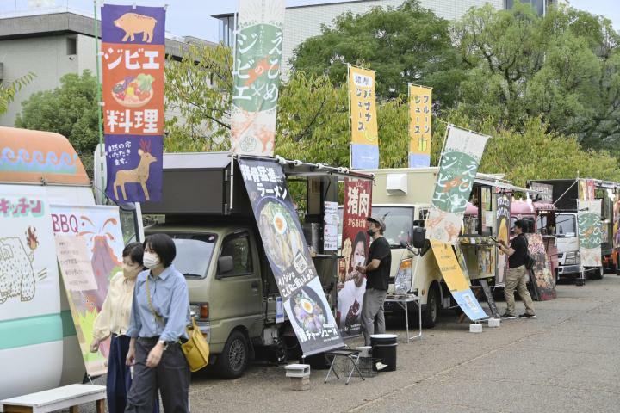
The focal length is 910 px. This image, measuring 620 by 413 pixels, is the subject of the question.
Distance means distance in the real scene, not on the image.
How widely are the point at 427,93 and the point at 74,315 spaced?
47.4 ft

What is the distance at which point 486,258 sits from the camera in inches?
706

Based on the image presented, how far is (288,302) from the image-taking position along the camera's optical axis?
10.4 m

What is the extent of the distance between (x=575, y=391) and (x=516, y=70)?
1438 inches

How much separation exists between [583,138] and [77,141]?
25.1 m

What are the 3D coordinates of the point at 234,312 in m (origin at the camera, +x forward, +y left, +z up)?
(10.65, 0.88, -1.25)

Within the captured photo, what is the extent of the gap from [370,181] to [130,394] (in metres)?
7.24

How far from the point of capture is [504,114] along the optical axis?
138ft

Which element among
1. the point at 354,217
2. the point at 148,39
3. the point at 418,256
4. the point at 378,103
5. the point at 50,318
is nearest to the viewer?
the point at 50,318

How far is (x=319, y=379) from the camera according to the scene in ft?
35.3

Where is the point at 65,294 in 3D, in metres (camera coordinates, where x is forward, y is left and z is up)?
(8.30, 2.24, -0.81)

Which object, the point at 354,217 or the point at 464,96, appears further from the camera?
the point at 464,96

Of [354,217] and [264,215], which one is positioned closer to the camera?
[264,215]

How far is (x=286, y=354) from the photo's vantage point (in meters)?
11.8

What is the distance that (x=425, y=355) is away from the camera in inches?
498

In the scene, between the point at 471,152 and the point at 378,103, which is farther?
the point at 378,103

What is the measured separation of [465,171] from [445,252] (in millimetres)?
1418

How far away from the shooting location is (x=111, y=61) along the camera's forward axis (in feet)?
31.8

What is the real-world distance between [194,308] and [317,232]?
10.7 ft

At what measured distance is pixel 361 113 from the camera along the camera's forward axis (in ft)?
57.2

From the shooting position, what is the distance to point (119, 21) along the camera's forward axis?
974cm

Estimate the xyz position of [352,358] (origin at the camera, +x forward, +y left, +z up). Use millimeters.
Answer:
(10695, -501, -1787)

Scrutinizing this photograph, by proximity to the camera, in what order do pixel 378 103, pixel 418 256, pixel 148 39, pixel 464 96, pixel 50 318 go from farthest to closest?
pixel 464 96
pixel 378 103
pixel 418 256
pixel 148 39
pixel 50 318
